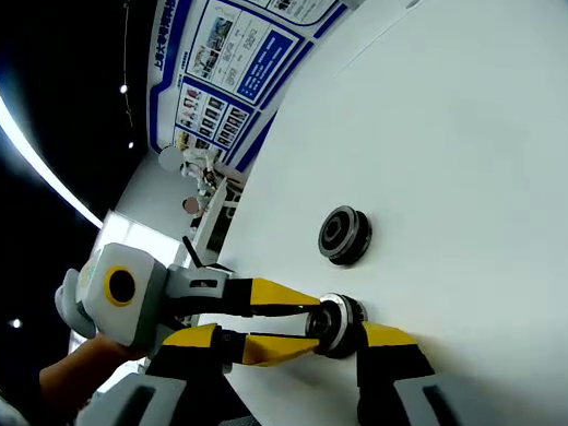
(1) Does the surface at (307, 137) or the surface at (399, 137) sit farther from the camera?
Solution: the surface at (307, 137)
(2) What's the z-distance of the surface at (275, 336) from the camera (inches)? A rough figure will do.
Solution: 5 inches
(3) What depth does the camera see the surface at (227, 40) at (inches)? A rough figure will do.
Solution: 74 inches
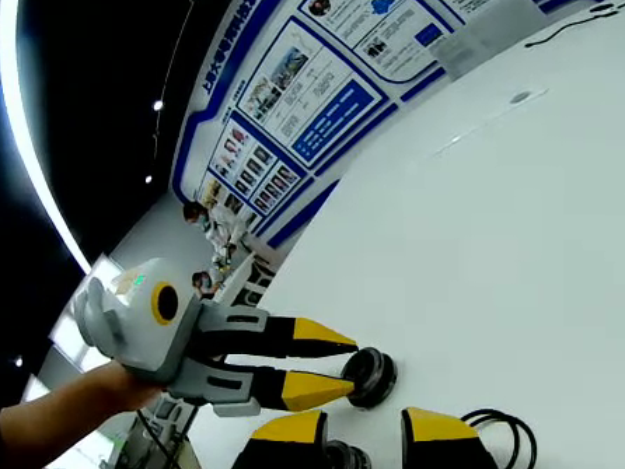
(4) Does the surface at (596, 374) or the surface at (321, 181) sit farther from the camera?
Solution: the surface at (321, 181)
(5) What's the z-distance of the surface at (479, 350) from the camera (inches)? A rough figure will do.
Solution: 5 inches
(6) What depth does the camera see the surface at (278, 27) at (inches)? A rough figure will do.
Solution: 79 inches
